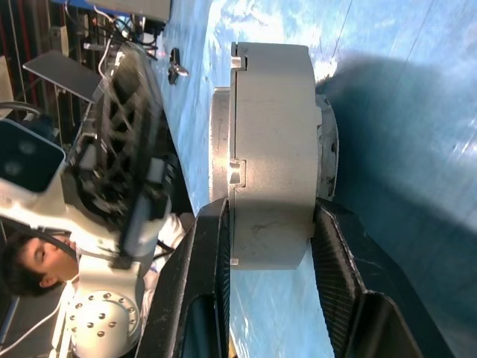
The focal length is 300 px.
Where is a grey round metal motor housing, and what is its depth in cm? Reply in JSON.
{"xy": [273, 132], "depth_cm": 8.4}
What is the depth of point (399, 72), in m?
0.090
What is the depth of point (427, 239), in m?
0.083
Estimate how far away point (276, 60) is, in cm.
9.4
